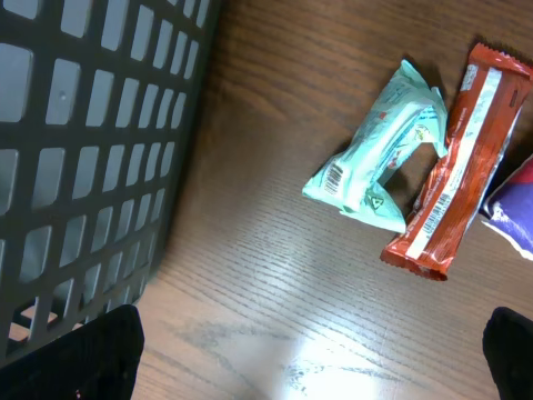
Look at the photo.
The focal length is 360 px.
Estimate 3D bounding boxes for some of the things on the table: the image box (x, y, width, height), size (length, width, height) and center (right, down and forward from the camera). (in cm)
1. crumpled turquoise wrapper: [303, 60, 144, 173]; [12.2, 7.3, 5.0]; [9.1, -3.2, 25.6] cm

